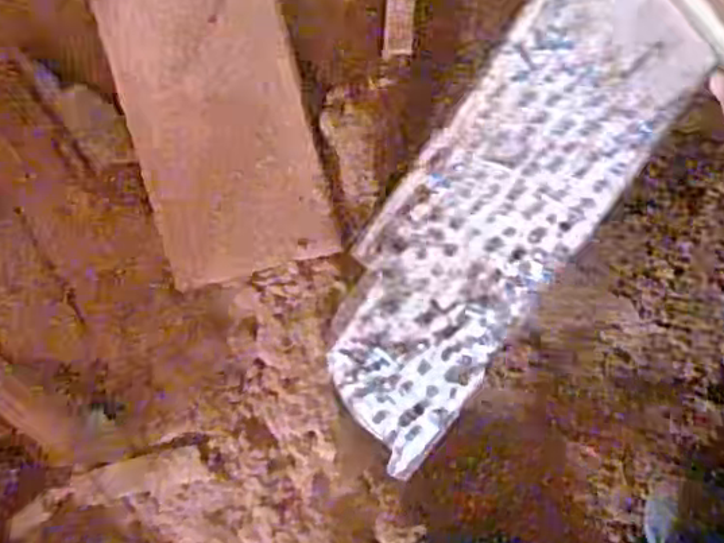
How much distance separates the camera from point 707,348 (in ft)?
1.82

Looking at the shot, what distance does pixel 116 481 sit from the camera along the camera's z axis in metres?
0.63

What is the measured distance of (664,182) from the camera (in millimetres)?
563

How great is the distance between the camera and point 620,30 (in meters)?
0.48

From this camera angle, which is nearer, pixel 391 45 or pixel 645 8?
pixel 645 8

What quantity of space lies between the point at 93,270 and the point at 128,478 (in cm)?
16.0

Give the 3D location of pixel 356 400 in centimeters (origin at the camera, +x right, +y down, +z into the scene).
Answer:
(-0.3, 8.2, 52.7)

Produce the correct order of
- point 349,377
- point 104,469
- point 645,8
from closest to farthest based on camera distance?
point 645,8 → point 349,377 → point 104,469

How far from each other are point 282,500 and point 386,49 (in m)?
0.31

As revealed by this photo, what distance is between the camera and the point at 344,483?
0.57 metres

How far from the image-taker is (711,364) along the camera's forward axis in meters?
0.55

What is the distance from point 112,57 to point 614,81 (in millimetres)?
321

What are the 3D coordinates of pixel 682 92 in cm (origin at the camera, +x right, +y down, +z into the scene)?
(19.1, -10.7, 47.6)

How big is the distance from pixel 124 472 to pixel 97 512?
0.125 ft

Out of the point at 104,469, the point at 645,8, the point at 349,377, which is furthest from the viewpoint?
the point at 104,469

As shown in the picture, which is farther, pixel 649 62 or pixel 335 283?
pixel 335 283

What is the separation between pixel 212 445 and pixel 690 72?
40.5cm

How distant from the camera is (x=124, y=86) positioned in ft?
1.80

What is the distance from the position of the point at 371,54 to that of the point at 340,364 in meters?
0.20

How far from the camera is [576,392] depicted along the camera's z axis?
22.85 inches

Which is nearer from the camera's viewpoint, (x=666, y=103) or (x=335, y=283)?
(x=666, y=103)

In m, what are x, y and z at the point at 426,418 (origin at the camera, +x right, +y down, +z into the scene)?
(0.041, 0.092, 0.520)

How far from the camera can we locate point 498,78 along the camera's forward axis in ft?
1.61
